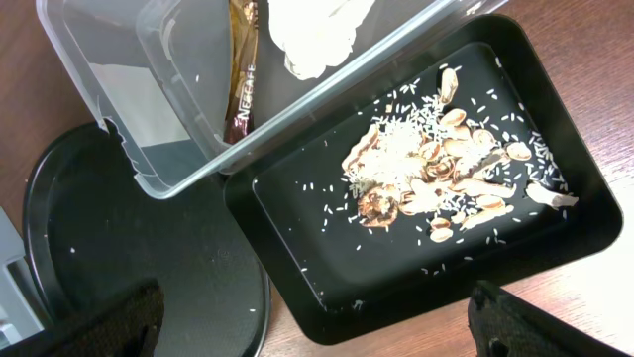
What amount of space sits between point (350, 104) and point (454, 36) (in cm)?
9.6

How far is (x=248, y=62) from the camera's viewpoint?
28.2 centimetres

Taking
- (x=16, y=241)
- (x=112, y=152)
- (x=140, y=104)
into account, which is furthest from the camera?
(x=16, y=241)

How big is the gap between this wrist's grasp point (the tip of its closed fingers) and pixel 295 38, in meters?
0.21

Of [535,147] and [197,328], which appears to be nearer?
[535,147]

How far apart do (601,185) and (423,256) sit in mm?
143

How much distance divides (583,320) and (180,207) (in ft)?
1.33

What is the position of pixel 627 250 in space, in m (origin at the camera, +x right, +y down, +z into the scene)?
(0.249, 0.058, 0.253)

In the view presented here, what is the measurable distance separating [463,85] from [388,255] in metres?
0.17

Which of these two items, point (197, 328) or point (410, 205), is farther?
point (197, 328)

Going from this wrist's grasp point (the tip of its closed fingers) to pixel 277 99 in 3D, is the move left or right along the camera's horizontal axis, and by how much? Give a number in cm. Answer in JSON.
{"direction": "left", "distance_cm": 3.4}

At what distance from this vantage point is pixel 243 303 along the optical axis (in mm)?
371

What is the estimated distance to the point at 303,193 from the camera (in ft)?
1.06

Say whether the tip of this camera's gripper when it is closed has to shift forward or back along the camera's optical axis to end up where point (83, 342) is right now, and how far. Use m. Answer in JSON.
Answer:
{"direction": "back", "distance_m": 0.031}

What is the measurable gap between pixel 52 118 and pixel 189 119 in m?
0.22

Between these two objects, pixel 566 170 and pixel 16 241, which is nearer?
pixel 566 170

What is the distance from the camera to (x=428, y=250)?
298 millimetres

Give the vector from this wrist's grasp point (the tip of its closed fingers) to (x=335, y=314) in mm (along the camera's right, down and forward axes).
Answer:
(22, 108, 241)

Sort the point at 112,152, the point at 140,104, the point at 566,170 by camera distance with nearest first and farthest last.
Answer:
the point at 566,170 → the point at 140,104 → the point at 112,152

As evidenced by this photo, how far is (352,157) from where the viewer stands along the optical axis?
0.30 meters

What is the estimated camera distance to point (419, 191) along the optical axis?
283mm

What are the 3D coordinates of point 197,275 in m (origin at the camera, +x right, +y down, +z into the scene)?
(-0.139, 0.116, 0.382)

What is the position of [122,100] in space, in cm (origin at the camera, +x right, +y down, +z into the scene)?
(-16.1, -6.5, 26.8)

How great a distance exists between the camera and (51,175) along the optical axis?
0.41 m

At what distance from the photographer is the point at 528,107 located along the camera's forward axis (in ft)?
0.82

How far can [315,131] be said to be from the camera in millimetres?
303

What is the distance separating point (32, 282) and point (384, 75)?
0.55m
